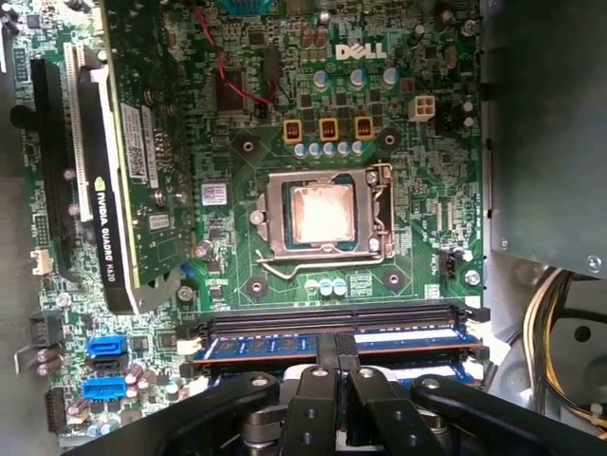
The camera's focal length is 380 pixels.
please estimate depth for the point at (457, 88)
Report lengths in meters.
about 0.197 m
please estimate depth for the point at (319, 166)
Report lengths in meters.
about 0.198 m
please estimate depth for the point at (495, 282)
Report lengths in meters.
about 0.216 m
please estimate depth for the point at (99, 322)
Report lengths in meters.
about 0.205 m
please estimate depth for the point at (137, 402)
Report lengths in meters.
about 0.209 m
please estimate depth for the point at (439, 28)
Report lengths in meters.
about 0.192 m
